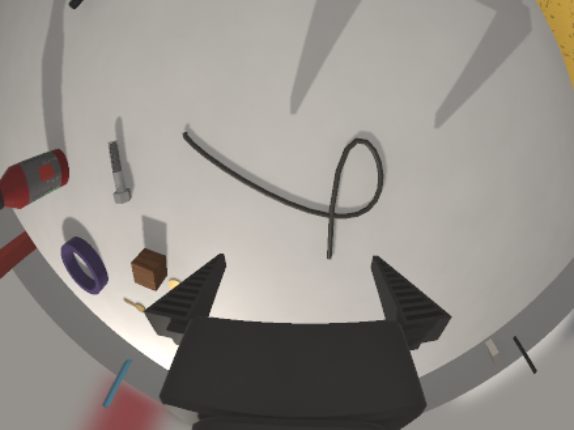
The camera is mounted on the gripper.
Operator: Report the depth value at pixel (169, 79). Reply in plain English.
Robot: Around 17.4 cm.
Operator: How far back from the lens is the bolt near (118, 174)? Reply in plain English.
Robot: It's about 20.4 cm away.
Operator: Which of pixel (475, 99) and the bottle near (43, 181) is at the greater distance from the camera? Reply in plain English.
Robot: That's the bottle near (43, 181).
Operator: What's the depth of the cube near (149, 269) in this frame? Reply in plain English.
Robot: Its depth is about 22.9 cm.
Operator: Let me know the depth of pixel (541, 281). Reply in plain English.
Robot: Depth: 24.2 cm.
Operator: If I'm looking through this camera, how far away is pixel (400, 258)? Reply in plain English.
Robot: Close to 23.3 cm.
Operator: I'd like the distance from the camera to pixel (141, 62). Reply in plain English.
Robot: That's 16.6 cm.
